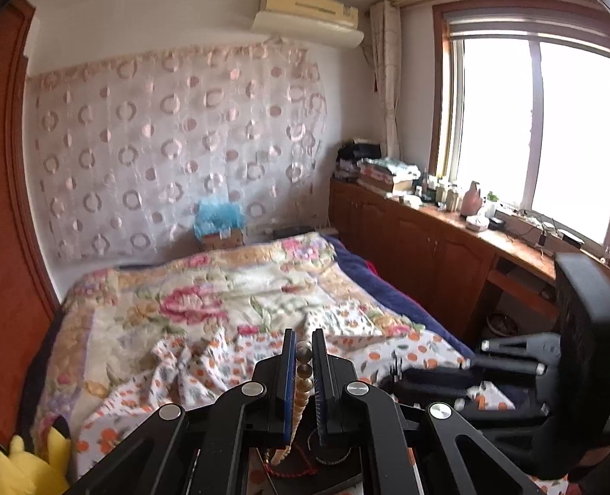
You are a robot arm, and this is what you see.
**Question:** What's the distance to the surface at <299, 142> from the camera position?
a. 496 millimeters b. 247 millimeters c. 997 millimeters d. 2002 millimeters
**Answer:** d

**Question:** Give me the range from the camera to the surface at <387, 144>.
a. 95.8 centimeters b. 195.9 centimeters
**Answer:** b

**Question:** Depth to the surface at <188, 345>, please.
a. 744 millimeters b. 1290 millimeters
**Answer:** a

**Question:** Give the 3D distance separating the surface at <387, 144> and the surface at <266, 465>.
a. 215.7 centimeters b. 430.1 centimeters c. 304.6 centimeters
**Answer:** a

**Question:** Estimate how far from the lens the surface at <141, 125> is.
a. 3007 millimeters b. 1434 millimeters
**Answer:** b

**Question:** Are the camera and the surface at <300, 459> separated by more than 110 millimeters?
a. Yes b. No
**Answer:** a

